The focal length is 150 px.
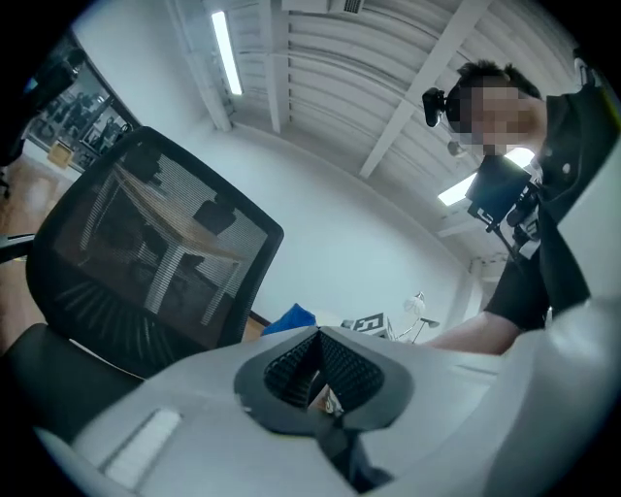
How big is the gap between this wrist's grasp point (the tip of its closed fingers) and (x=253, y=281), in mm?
244

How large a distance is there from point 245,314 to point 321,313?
1.798 m

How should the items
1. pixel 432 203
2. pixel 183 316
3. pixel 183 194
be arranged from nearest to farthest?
1. pixel 183 316
2. pixel 183 194
3. pixel 432 203

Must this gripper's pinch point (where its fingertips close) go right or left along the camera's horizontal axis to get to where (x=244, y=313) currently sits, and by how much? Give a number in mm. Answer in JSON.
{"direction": "left", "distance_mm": 153}

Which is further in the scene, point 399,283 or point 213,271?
point 399,283

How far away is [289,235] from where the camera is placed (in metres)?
1.986

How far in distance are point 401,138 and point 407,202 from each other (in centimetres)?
102.7

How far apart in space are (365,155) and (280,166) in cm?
135.4

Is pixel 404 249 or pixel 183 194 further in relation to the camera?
pixel 404 249

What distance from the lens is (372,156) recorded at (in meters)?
1.713

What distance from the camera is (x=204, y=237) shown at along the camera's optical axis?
259mm

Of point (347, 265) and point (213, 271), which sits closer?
point (213, 271)

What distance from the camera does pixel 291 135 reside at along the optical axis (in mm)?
2127

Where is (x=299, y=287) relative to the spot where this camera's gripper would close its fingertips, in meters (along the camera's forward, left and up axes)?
(1.811, 0.201, -0.452)

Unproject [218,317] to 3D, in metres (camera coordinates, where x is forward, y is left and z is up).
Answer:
(0.247, 0.189, -0.135)

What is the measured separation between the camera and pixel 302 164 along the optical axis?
213.3 centimetres

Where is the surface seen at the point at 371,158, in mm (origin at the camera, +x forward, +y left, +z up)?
(1748, -787, 1259)

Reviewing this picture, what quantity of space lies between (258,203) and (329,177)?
1149 mm

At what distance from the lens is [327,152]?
6.969ft

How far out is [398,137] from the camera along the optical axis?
58.10 inches

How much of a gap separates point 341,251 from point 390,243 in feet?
2.650

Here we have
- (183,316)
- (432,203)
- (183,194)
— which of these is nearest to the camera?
(183,316)

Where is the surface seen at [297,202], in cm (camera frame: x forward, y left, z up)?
(204.7, 23.6, 69.1)

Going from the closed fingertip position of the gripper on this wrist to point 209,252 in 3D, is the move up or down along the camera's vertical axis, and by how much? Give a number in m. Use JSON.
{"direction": "up", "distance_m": 0.048}

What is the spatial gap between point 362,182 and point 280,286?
196.4 cm

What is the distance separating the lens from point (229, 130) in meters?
2.162

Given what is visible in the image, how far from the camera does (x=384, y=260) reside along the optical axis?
205.7 centimetres
